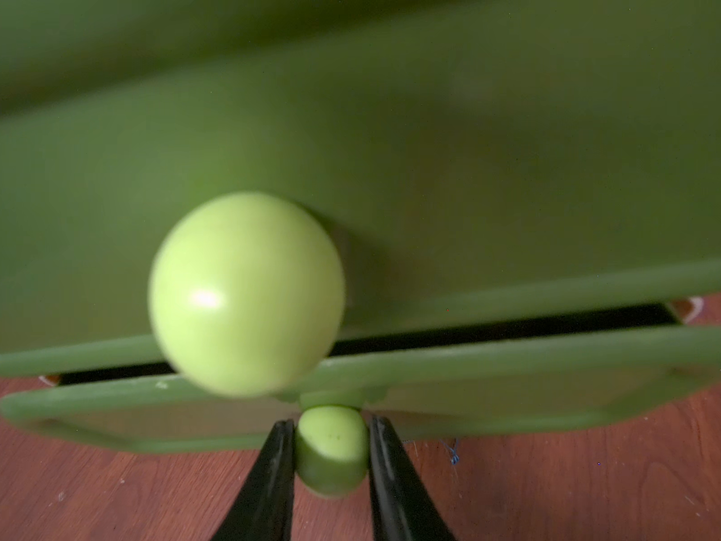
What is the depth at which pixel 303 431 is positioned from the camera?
8.2 cm

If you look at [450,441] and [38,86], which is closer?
[38,86]

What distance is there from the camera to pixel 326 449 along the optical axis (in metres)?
0.079

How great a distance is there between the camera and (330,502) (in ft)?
0.583

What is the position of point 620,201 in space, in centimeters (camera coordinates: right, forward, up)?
(4.1, 5.1, 1.0)

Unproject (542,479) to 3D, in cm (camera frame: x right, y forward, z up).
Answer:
(9.8, 17.5, -10.6)

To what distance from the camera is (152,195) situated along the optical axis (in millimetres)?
45

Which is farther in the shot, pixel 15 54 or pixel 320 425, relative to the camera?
pixel 320 425

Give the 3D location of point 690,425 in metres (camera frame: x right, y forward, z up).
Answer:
(0.180, 0.184, -0.079)

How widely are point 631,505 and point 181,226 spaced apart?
236 mm

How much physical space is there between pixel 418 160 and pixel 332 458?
2.77 inches

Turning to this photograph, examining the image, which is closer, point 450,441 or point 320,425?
point 320,425

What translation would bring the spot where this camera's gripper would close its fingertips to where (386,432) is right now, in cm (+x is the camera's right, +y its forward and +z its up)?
(1.5, -0.7, 0.6)

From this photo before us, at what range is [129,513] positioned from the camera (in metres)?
0.184

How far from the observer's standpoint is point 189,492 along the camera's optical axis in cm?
18.7

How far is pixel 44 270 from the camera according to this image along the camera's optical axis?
0.170ft

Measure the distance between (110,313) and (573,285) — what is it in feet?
0.316

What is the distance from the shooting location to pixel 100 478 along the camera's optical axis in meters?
0.197

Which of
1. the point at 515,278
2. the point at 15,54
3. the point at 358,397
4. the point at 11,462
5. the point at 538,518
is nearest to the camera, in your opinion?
the point at 15,54

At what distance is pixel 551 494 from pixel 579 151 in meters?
0.191

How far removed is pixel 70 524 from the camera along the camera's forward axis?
184mm

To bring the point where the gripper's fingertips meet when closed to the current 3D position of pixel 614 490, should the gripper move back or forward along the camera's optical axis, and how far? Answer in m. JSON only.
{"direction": "forward", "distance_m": 0.075}

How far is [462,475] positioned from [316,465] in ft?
0.451

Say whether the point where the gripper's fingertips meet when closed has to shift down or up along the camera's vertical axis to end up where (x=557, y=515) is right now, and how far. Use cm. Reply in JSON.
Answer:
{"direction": "down", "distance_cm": 6.8}

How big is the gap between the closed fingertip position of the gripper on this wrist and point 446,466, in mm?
119

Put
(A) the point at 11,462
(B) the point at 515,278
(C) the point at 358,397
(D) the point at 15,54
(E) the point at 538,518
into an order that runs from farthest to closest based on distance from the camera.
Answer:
(A) the point at 11,462 > (E) the point at 538,518 > (C) the point at 358,397 > (B) the point at 515,278 > (D) the point at 15,54

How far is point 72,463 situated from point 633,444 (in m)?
0.362
